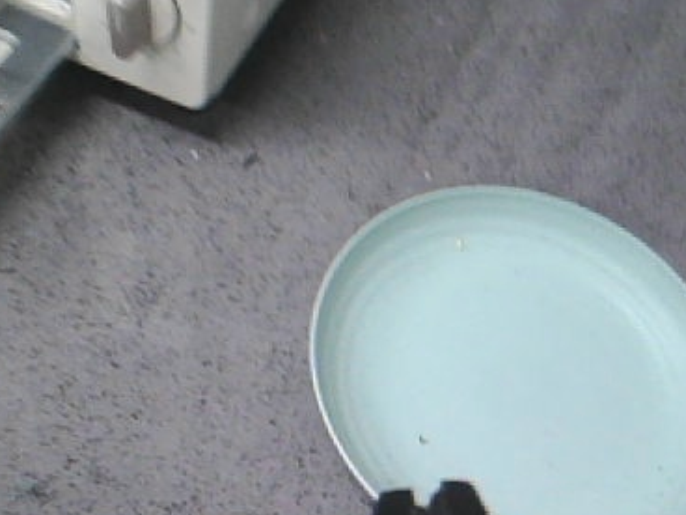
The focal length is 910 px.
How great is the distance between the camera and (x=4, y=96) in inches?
16.67

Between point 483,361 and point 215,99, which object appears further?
point 215,99

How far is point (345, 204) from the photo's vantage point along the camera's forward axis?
18.69 inches

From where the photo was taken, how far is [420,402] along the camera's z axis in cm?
41.0

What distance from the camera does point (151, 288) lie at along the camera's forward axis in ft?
1.396

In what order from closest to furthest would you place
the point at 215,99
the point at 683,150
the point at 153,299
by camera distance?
1. the point at 153,299
2. the point at 215,99
3. the point at 683,150

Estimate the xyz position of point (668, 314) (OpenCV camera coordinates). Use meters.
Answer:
(0.163, 0.028, 0.445)

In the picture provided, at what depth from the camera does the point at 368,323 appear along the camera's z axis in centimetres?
42.9

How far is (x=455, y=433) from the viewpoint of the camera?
0.403 metres

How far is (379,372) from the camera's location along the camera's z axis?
0.415 meters

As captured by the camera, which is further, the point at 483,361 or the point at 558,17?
the point at 558,17

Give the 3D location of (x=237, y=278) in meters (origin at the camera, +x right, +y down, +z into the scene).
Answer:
(-0.049, 0.010, 0.437)

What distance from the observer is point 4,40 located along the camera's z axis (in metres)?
0.442

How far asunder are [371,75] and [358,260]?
149 millimetres

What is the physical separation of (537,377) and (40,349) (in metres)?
0.222

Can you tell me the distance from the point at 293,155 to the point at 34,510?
8.57 inches

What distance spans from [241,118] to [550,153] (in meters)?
0.176

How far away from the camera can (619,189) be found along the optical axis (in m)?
0.517

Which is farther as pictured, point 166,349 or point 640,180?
point 640,180

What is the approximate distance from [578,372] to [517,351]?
0.032m

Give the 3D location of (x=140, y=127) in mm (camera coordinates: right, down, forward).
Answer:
(-101, -65, 480)

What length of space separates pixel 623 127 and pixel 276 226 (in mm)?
231

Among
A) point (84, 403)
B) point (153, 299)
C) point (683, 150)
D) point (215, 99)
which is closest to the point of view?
point (84, 403)
